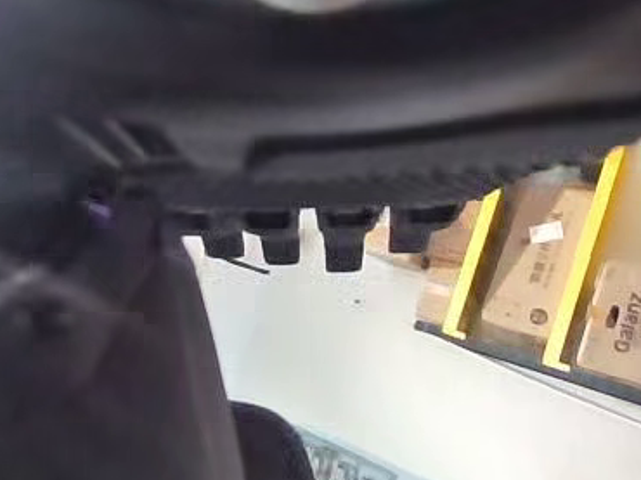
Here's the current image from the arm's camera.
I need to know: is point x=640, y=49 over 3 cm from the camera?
yes
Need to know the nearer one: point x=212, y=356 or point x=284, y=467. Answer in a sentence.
Point x=212, y=356 is closest.
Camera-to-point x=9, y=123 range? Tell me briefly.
Depth: 5.6 cm.
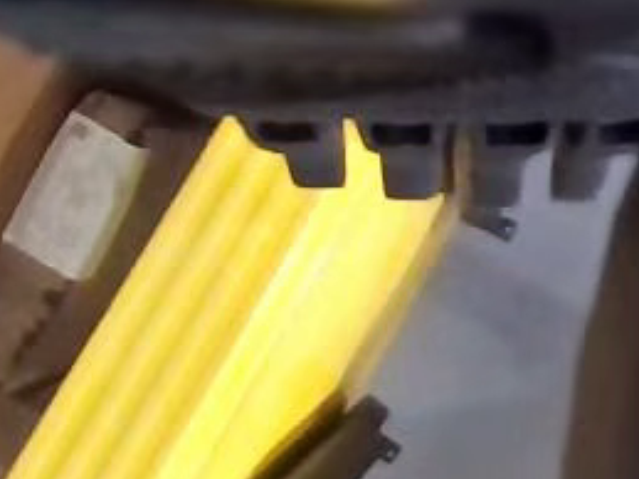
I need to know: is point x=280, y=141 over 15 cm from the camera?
no
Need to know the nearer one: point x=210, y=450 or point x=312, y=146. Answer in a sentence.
Point x=312, y=146 is closest.
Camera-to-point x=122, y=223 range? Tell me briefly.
Depth: 49.2 cm.
